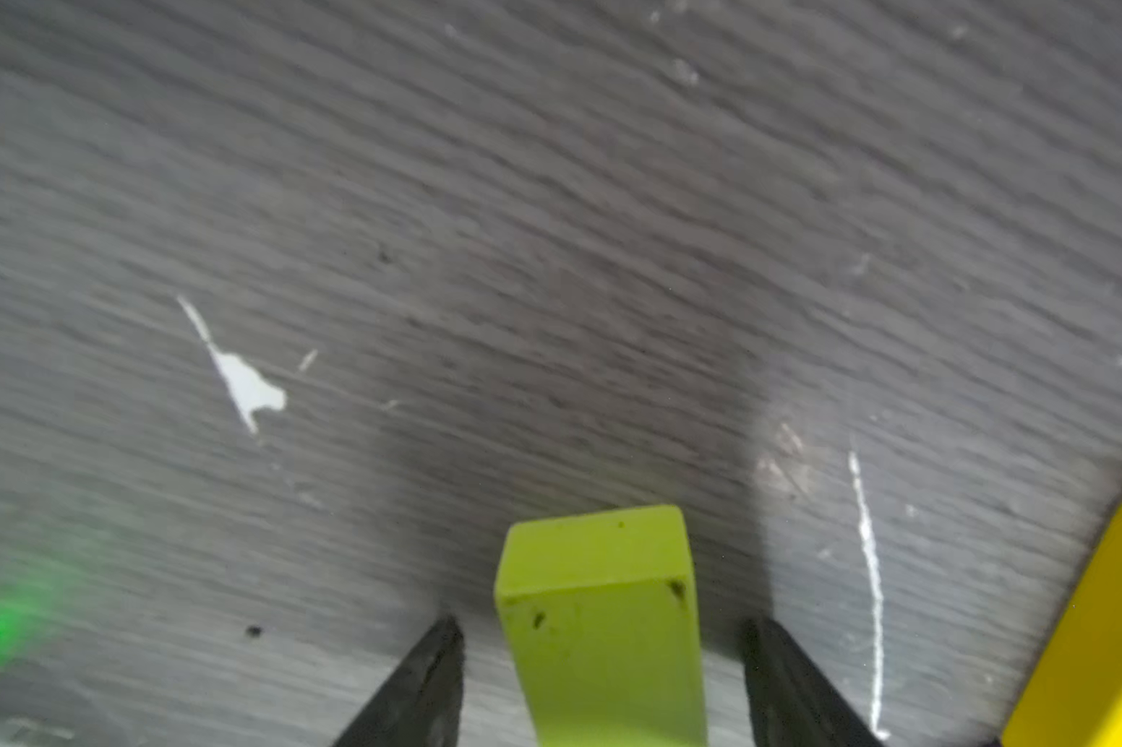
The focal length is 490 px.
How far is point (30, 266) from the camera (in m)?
0.068
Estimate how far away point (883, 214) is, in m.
0.064
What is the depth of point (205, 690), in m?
0.100
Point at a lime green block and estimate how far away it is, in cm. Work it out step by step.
Location: (595, 576)
Endpoints: (521, 681), (700, 662)
Apparent size = sqrt((700 - 521)^2 + (681 - 662)^2) = 180 px
Real size: about 2.8 cm
Depth = focal length * real size / apparent size = 490 * 2.8 / 180 = 7.6 cm
